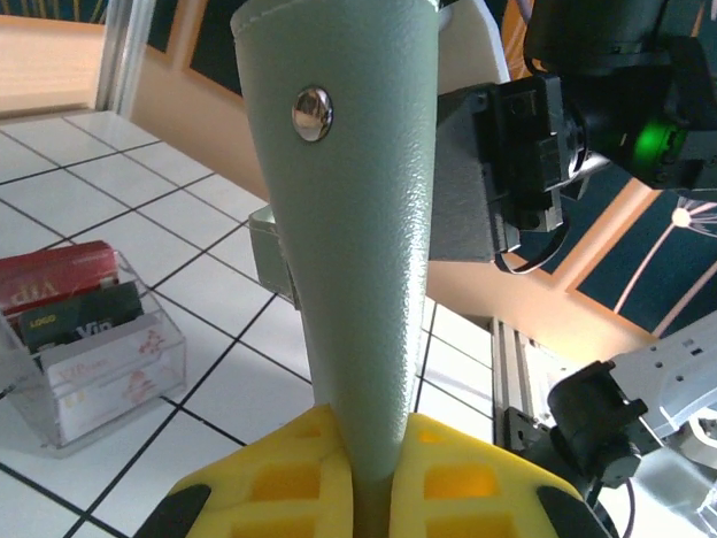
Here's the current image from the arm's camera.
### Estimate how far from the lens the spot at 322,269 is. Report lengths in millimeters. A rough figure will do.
65 mm

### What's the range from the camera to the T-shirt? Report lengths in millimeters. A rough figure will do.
I don't see any T-shirt in this image.

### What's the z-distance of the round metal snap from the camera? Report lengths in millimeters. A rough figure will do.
58 mm

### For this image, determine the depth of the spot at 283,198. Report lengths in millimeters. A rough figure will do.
65 mm

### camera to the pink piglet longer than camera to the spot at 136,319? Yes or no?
The camera can't see the pink piglet from here.

